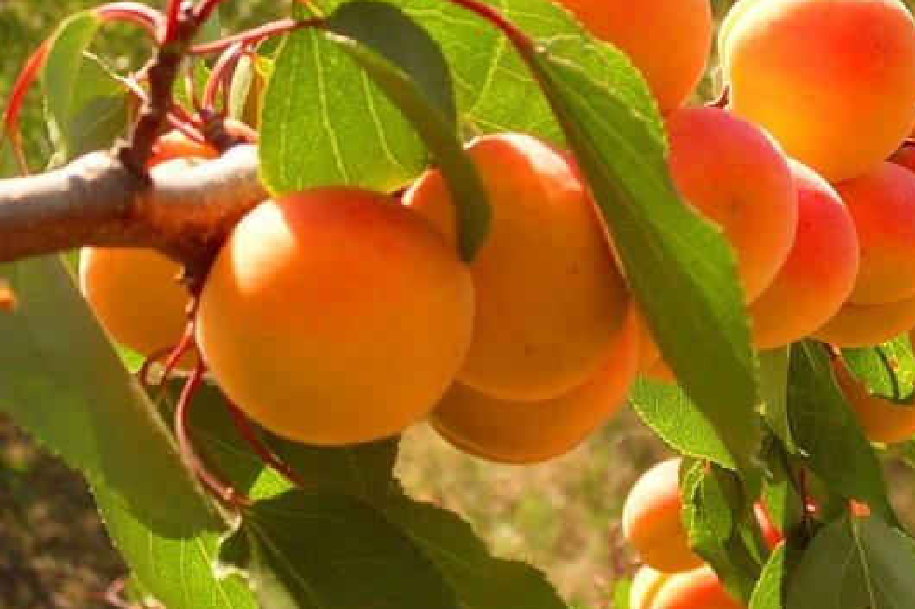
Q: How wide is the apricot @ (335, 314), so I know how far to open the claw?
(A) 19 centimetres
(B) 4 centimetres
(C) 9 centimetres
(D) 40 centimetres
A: (B)
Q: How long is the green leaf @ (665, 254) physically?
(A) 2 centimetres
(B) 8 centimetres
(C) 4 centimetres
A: (B)
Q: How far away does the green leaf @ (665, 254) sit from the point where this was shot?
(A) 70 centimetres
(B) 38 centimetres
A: (B)
